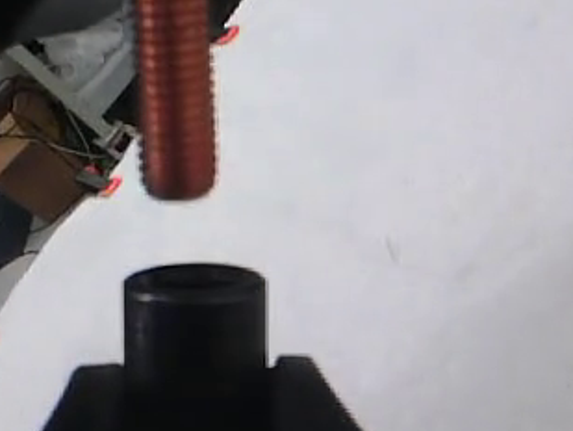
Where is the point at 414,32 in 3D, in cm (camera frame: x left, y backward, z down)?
(-8.0, -57.4, -11.4)

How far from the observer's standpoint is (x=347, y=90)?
580 mm

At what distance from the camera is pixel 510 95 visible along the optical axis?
1.591 feet

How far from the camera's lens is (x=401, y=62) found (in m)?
0.563

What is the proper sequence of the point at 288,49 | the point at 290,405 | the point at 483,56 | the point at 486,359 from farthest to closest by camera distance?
the point at 288,49 > the point at 483,56 > the point at 486,359 > the point at 290,405

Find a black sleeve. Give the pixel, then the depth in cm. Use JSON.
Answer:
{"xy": [193, 359], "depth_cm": 10.5}

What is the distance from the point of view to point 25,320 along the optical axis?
25.45 inches

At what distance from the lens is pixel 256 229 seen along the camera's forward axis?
21.61 inches

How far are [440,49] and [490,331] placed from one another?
20.6 centimetres

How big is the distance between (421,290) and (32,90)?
209.5cm

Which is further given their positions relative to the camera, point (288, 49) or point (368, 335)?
point (288, 49)

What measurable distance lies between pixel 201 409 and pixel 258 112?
53.4 cm

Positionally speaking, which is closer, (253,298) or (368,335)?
(253,298)

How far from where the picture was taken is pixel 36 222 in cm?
247.9

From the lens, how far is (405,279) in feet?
1.475

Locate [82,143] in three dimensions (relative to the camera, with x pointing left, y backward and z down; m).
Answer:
(0.552, -2.419, -0.192)

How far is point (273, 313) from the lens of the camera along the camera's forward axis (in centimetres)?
49.3
